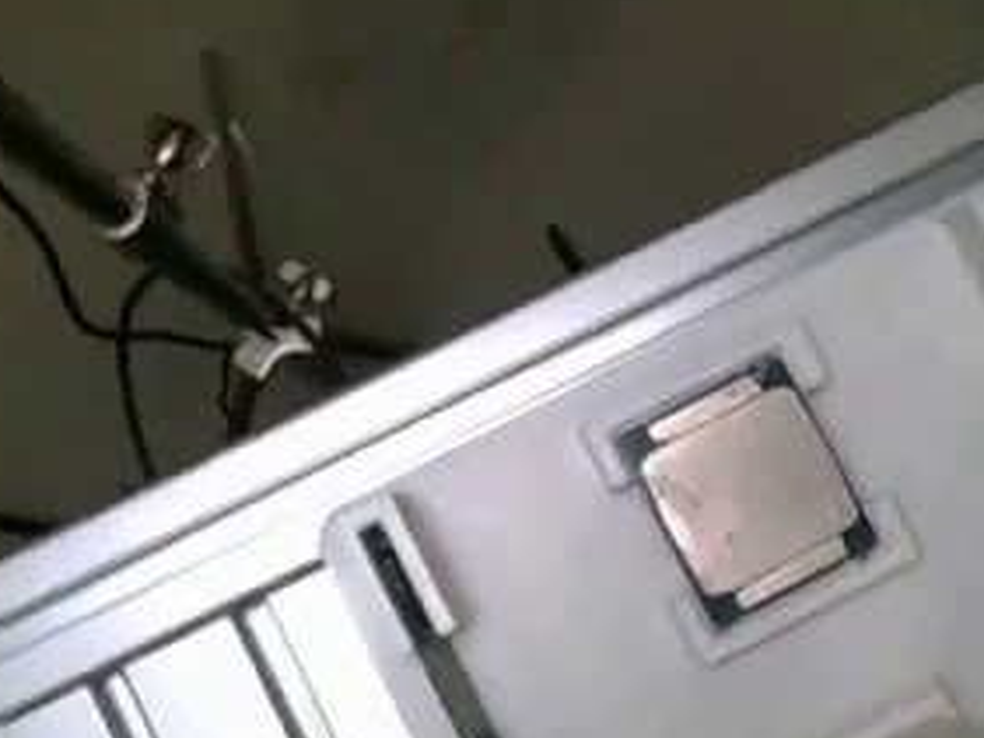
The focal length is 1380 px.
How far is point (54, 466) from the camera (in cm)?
118.9
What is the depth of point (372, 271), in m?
1.198
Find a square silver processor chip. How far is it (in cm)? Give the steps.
Location: (747, 484)
Endpoints: (701, 395), (796, 586)
Size in the image = √((796 − 701)² + (586 − 395)²) = 213 px
True size ≈ 5.1 cm
Depth = focal length × true size ÷ size in the image = 1380 × 5.1 ÷ 213 = 33.0 cm
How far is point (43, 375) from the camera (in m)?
1.197
